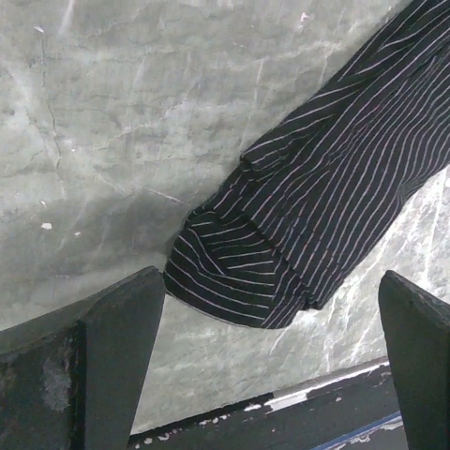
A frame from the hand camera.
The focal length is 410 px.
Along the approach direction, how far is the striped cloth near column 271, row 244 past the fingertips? around 1.2 inches
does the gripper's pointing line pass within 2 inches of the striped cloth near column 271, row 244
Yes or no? yes
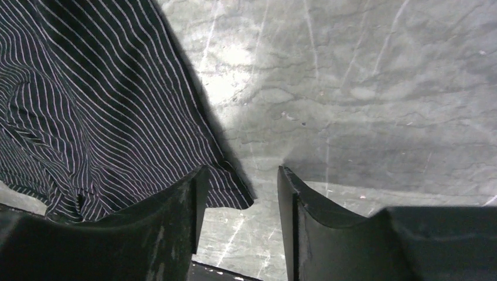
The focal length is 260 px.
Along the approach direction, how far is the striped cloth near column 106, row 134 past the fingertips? around 1.0 inches
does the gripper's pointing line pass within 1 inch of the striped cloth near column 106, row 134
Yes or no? no
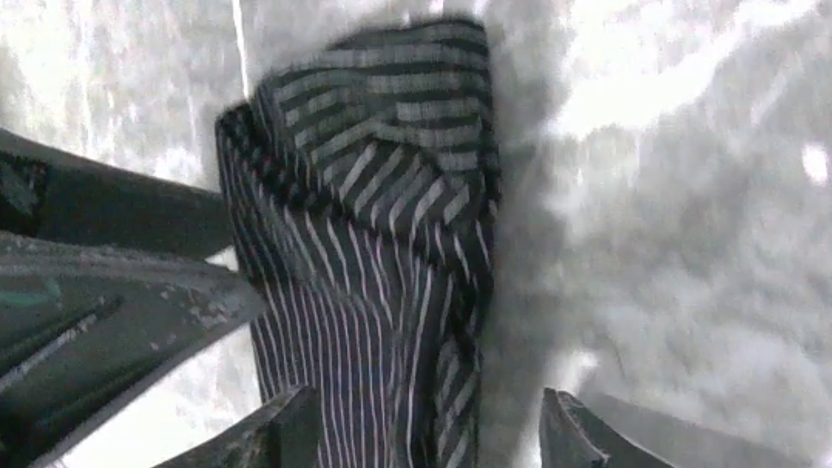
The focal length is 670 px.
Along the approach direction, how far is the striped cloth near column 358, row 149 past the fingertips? around 1.9 inches
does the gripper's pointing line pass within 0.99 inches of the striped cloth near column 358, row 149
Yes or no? no
